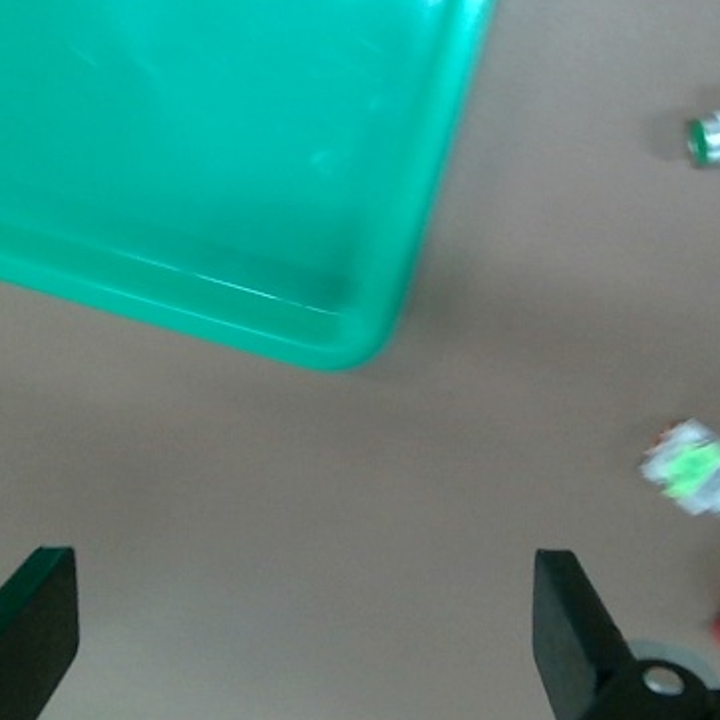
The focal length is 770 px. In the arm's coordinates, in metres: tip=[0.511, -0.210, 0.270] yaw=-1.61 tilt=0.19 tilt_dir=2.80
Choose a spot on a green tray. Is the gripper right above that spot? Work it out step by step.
Green tray: pixel (140, 42)
Spot straight below the gripper: (366, 254)
Error right in the image ≈ -0.121 m
Error up in the image ≈ 0.114 m
Image right, in the arm's axes = (cos(yaw), sin(yaw)) = (cos(-1.61), sin(-1.61)) = (-0.039, -0.999)
Image up, in the arm's axes = (-sin(yaw), cos(yaw)) = (0.999, -0.039)
Move = error right × image right + error up × image up = -0.121 × (-0.039, -0.999) + 0.114 × (0.999, -0.039) = (0.119, 0.116) m
New position = tip + move = (0.511, -0.210) + (0.119, 0.116) = (0.630, -0.094) m
Distance to move = √(0.119² + 0.116²) = 0.166 m
Lined up (within 0.02 m)? 0.166 ≥ 0.02, so no
